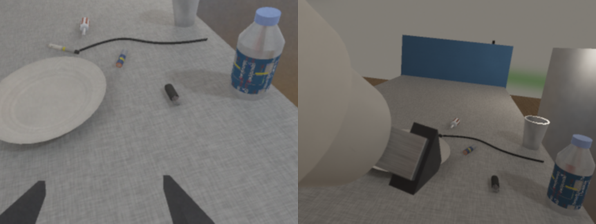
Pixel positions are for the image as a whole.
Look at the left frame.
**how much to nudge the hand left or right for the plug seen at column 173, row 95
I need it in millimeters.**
My estimate is 105 millimeters to the right.

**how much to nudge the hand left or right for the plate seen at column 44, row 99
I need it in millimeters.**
My estimate is 125 millimeters to the left.

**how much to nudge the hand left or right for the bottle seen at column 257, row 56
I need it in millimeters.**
My estimate is 210 millimeters to the right.

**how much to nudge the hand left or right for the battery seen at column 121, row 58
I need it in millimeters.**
My estimate is 21 millimeters to the right.

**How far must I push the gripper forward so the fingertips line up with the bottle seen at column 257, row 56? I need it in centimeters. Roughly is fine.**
It's 21 centimeters.

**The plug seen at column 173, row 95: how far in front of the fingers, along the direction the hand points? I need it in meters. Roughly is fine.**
Roughly 0.27 meters.

